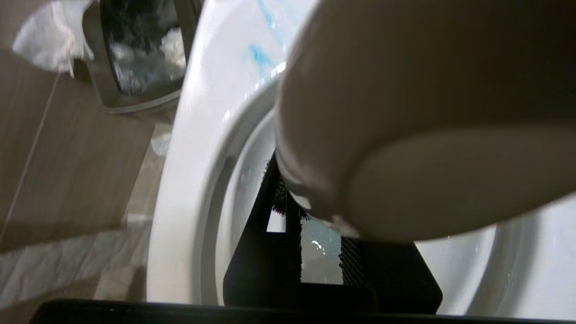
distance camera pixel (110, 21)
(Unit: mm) 492
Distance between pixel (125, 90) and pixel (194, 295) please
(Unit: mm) 326
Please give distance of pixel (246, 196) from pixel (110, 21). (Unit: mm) 413
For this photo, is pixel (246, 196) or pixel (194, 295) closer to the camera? pixel (194, 295)
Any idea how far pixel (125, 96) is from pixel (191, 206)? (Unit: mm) 265
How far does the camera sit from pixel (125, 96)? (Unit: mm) 425
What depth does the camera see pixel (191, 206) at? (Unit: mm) 260
